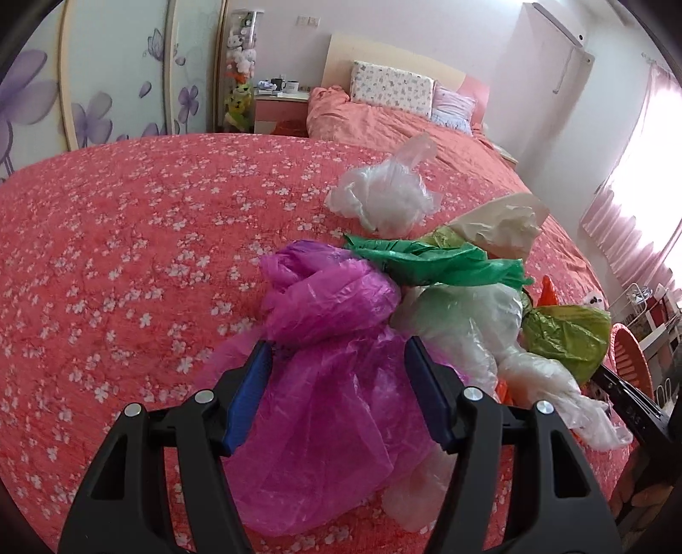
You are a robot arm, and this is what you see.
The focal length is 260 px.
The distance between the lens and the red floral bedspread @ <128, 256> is 159 mm.
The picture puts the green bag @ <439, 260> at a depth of 139 mm.
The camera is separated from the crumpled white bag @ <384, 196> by 209 mm.
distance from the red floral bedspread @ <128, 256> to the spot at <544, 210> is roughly 418 mm
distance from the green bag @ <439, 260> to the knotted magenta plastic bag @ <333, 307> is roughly 69 mm
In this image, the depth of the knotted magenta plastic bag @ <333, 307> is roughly 109 mm.
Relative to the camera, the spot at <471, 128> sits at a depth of 1877 mm.
